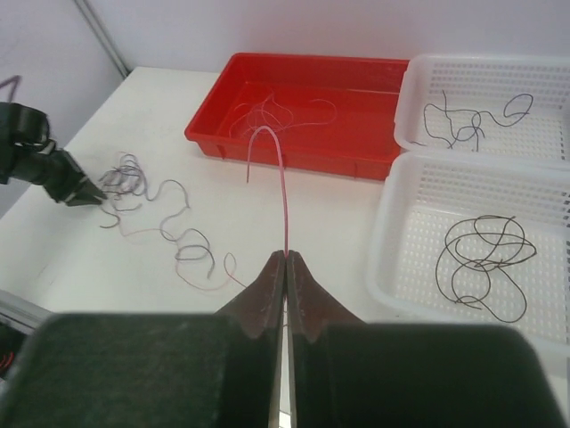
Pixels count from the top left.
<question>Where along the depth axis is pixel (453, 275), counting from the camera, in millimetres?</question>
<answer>Pixel (453, 275) sits about 548 millimetres away.</answer>
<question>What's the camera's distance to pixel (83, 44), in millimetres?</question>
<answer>That's 945 millimetres.</answer>
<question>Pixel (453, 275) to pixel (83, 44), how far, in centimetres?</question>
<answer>Close to 107.6 centimetres.</answer>
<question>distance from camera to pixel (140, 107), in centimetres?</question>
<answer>93.3 centimetres.</answer>
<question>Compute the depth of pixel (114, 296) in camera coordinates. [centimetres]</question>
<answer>It's roughly 63.0 centimetres from the lens.</answer>
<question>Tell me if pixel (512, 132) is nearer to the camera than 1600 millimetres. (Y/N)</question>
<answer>Y</answer>
